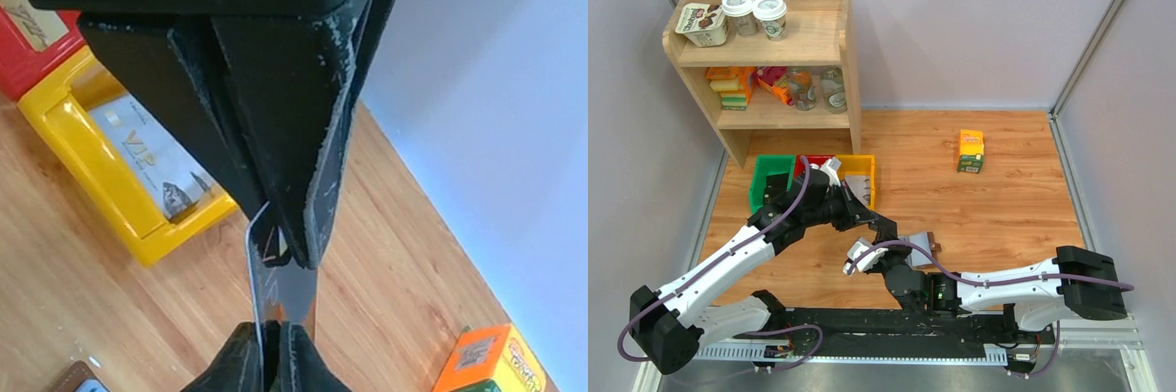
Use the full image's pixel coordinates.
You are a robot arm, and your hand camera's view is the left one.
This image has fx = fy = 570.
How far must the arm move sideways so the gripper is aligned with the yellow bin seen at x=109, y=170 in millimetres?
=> left by 86 mm
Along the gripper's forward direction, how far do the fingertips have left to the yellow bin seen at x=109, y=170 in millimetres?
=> 174 mm
